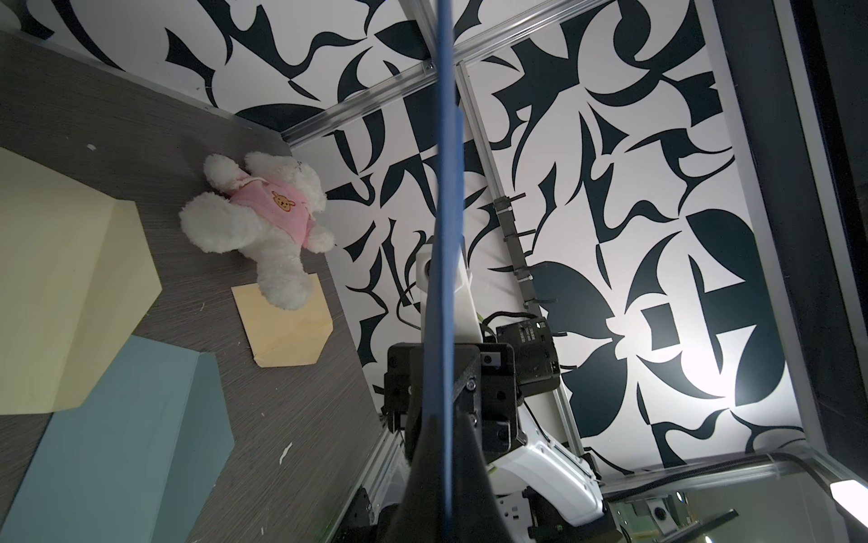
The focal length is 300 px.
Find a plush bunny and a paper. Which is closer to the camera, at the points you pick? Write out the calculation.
Plush bunny: pixel (263, 223), depth ≈ 47.1 cm
Paper: pixel (287, 336), depth ≈ 54.8 cm
Comparison: 47.1 < 54.8
Answer: plush bunny
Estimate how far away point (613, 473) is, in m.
0.754
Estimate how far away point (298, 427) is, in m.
0.517
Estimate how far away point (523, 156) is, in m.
0.713
